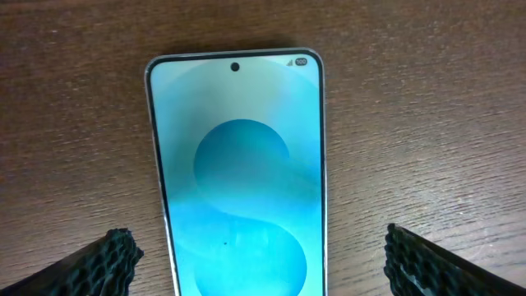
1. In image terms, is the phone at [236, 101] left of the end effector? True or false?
True.
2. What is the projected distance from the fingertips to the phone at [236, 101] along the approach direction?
0.034 meters in the pointing direction.
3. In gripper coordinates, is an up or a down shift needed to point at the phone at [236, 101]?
The gripper should go up.
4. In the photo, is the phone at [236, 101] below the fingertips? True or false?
False.
